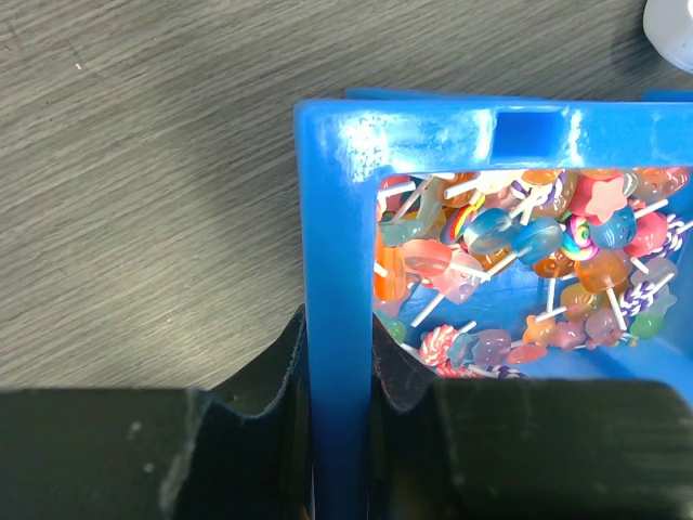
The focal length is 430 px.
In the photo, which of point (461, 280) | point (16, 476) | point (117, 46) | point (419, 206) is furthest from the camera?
point (461, 280)

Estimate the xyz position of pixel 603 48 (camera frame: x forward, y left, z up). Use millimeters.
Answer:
(190, -116, 97)

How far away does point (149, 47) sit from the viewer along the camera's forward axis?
143 mm

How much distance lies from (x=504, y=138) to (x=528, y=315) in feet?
0.543

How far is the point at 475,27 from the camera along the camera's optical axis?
0.171 m

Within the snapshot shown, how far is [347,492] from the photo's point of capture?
10.0cm

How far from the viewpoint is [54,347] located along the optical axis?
0.570 feet

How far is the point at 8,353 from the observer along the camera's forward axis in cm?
16.9

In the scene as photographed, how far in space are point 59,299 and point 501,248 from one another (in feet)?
0.617

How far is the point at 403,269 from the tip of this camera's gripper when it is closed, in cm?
4.5

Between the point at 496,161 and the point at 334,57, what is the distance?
0.107 m

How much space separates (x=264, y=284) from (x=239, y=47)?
9.5cm

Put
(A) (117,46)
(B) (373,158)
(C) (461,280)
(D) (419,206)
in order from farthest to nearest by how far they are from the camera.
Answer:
1. (C) (461,280)
2. (D) (419,206)
3. (A) (117,46)
4. (B) (373,158)

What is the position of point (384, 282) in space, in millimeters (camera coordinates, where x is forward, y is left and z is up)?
(177, -15, -8)

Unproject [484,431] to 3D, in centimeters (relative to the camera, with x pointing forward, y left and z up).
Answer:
(3.6, -1.2, -1.5)

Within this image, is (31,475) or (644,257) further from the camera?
(644,257)

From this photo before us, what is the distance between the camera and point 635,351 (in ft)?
0.765

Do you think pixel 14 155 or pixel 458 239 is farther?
pixel 458 239

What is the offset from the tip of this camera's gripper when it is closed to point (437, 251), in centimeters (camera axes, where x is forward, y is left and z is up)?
(3.5, -4.2, 2.3)

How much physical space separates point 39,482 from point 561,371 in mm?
240

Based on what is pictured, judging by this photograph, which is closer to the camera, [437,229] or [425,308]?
[437,229]

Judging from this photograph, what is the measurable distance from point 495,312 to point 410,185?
90 mm

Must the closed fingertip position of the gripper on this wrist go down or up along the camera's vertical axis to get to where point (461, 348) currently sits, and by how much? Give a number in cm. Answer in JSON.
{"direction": "down", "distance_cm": 2.5}

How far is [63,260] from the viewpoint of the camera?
0.162 metres

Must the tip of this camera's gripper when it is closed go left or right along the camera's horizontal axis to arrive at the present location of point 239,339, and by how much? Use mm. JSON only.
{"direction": "left", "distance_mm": 47}

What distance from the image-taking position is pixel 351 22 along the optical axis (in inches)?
6.20

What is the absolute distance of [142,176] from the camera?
15.8 centimetres
